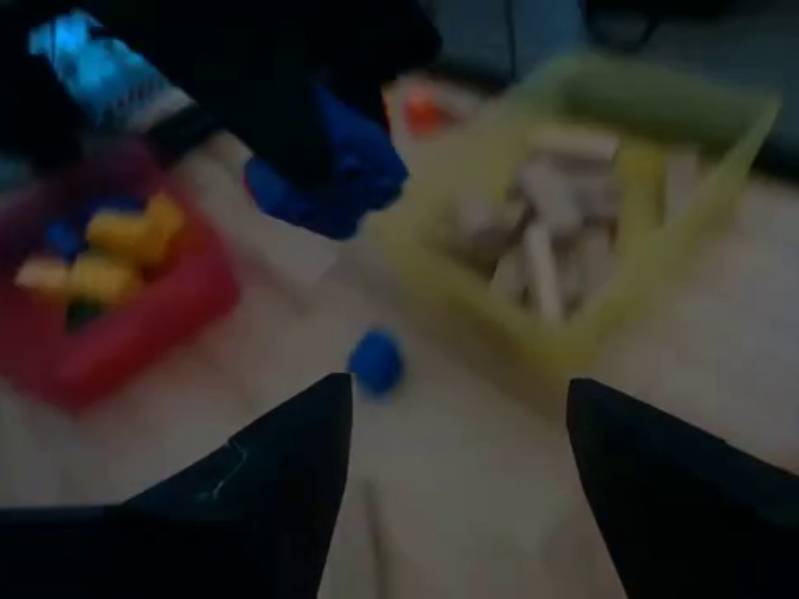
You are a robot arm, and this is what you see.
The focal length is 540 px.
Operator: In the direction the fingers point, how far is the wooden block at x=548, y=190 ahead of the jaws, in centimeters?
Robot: 30.6 cm.
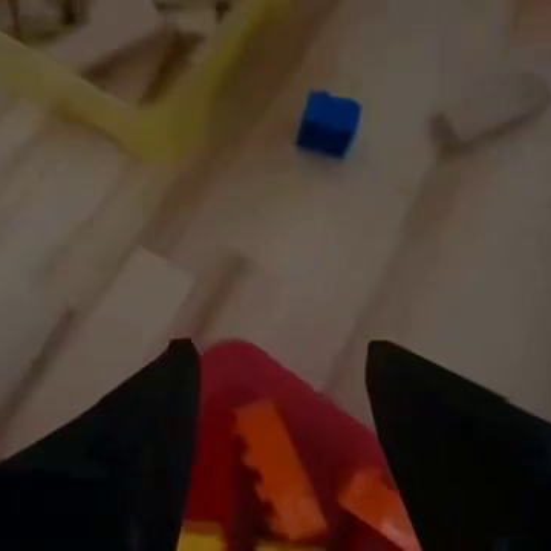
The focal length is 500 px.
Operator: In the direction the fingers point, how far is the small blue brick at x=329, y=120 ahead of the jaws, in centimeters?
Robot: 20.3 cm.
